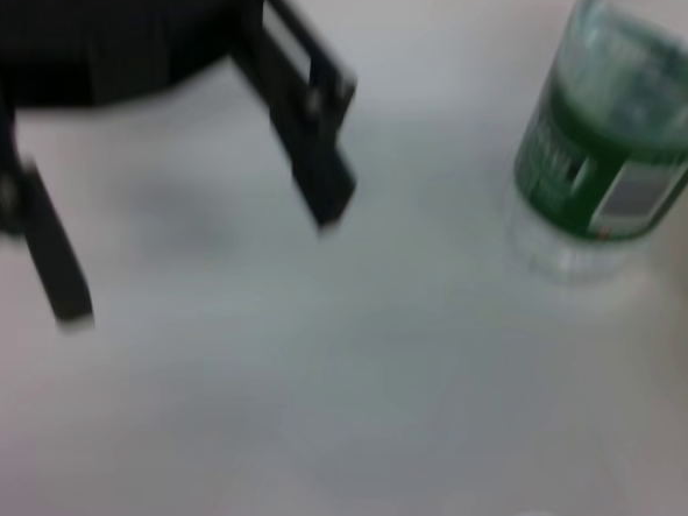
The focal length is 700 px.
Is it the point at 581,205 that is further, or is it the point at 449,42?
the point at 449,42

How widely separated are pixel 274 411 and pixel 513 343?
0.090 meters

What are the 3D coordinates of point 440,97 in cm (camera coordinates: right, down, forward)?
(4.4, -7.4, 32.3)

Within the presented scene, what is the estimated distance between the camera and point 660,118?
198 millimetres

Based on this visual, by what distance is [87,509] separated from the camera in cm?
22.1

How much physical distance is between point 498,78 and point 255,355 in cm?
17.7

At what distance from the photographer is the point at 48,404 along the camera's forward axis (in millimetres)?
237

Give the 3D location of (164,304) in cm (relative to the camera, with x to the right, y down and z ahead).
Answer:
(-6.5, 1.7, 25.8)

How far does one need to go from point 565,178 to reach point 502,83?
11.4 cm

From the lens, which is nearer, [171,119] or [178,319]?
[178,319]

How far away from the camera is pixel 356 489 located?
227 millimetres

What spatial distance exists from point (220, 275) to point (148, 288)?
2.6cm

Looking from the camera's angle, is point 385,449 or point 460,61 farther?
point 460,61

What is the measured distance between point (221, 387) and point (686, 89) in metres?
0.169

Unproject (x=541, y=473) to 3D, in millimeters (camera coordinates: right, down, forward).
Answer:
(66, 71, 233)

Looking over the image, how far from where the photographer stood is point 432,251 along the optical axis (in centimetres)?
27.7

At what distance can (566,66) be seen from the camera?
209mm

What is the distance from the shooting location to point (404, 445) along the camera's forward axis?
23.5 centimetres

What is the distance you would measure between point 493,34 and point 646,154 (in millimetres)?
158

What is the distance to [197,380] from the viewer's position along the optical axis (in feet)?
0.799

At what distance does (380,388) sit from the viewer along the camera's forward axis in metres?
0.245
